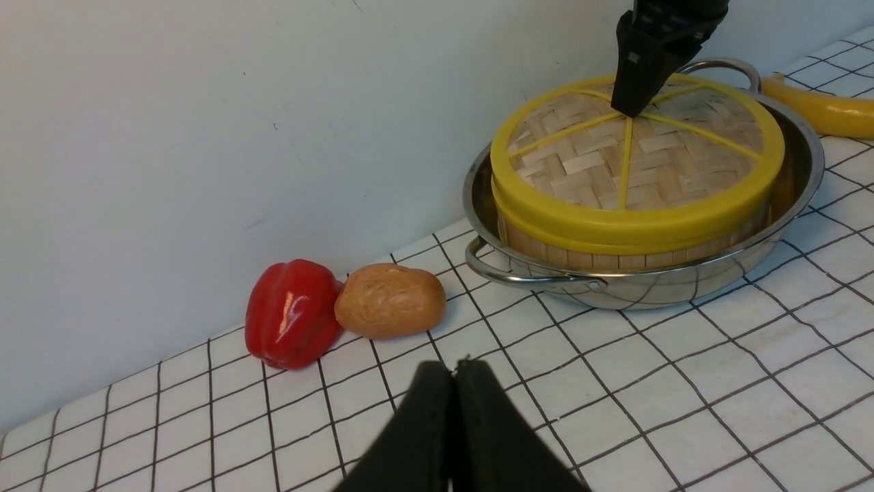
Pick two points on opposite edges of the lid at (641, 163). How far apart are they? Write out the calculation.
True size ≈ 21.0 cm
Edges: (492, 167), (781, 161)
Size in the image = √((781 - 492)² + (167 - 161)²) = 289 px
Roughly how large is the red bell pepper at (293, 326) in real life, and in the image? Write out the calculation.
True size ≈ 9.1 cm
Edges: (293, 260), (293, 369)
Size in the image = 369 - 260 = 109 px
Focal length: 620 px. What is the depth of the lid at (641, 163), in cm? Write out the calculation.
Depth = focal length × true size / size in the image = 620 × 21.0 / 289 = 45.1 cm
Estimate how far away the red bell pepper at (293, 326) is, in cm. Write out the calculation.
Depth = focal length × true size / size in the image = 620 × 9.1 / 109 = 51.8 cm
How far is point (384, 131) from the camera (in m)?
0.56
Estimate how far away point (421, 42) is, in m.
0.53
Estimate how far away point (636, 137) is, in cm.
48.8
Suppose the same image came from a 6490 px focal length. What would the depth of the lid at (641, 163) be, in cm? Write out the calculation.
Depth = focal length × true size / size in the image = 6490 × 21.0 / 289 = 471.6 cm
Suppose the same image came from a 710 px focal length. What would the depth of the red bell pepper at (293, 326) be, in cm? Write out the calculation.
Depth = focal length × true size / size in the image = 710 × 9.1 / 109 = 59.3 cm
